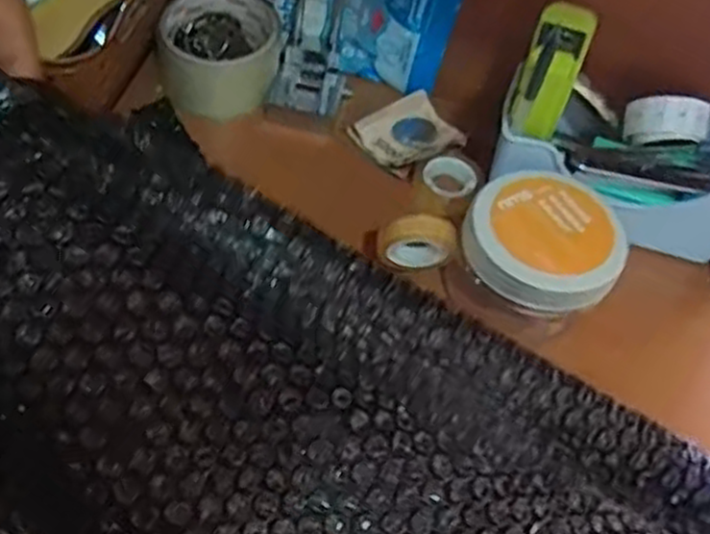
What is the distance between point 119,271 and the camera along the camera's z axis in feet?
0.979

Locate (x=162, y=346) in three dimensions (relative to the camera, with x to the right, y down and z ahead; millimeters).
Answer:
(-75, 31, 295)

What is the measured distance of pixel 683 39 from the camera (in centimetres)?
52.4

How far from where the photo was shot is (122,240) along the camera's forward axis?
307mm

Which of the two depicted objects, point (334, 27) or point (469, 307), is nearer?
point (469, 307)

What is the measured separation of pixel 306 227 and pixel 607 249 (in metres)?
0.182

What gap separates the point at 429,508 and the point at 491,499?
29 mm

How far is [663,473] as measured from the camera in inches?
15.99

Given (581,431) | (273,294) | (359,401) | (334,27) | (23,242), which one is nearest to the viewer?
(23,242)

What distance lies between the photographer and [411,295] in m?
0.381

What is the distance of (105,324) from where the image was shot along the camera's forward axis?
0.954 ft

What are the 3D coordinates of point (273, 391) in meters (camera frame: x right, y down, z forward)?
(-0.033, 0.050, 0.306)

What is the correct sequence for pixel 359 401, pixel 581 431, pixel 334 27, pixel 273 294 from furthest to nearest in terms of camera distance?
1. pixel 334 27
2. pixel 581 431
3. pixel 273 294
4. pixel 359 401

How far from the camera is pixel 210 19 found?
0.547 meters

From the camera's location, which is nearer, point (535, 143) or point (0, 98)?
point (0, 98)

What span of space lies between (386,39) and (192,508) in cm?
38.6

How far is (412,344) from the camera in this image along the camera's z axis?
1.252 ft

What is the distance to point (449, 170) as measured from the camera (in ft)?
1.782

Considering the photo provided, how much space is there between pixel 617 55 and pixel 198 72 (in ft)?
0.916

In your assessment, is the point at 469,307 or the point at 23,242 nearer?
the point at 23,242

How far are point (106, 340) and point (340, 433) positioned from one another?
10.1 centimetres

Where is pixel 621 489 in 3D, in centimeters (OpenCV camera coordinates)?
(13.3, 11.3, 40.4)

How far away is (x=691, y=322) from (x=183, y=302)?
0.344m
